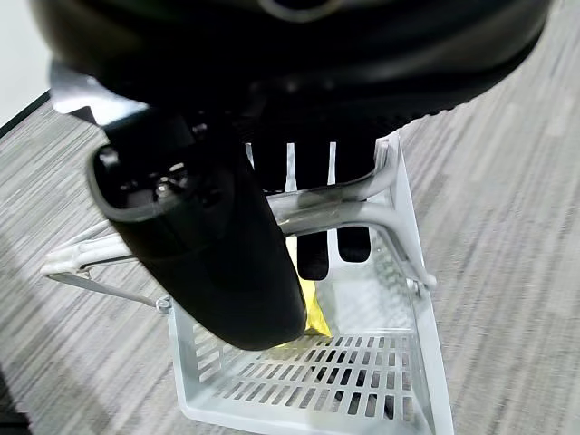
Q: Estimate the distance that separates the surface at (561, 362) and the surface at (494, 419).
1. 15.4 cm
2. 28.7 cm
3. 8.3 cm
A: 1. 15.4 cm
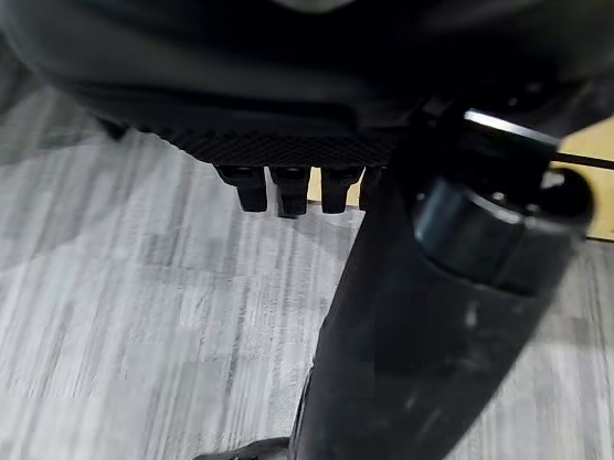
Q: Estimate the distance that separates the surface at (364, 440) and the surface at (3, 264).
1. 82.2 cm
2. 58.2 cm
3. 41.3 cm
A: 1. 82.2 cm
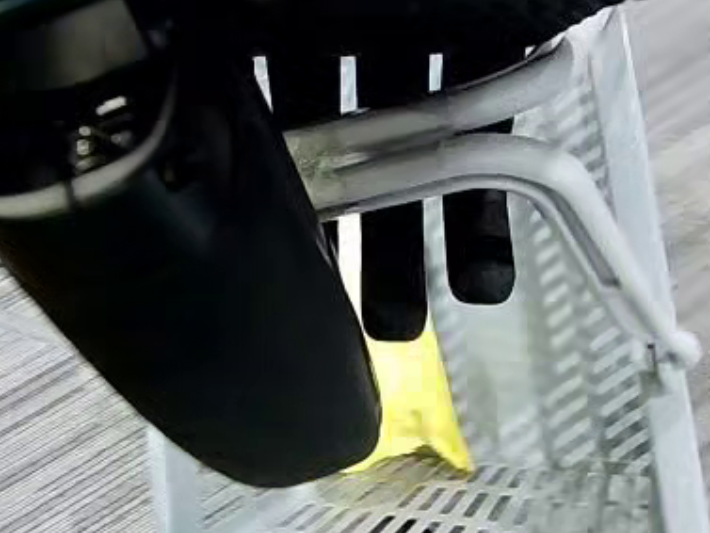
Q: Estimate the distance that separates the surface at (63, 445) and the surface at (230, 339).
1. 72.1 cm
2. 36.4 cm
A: 1. 72.1 cm
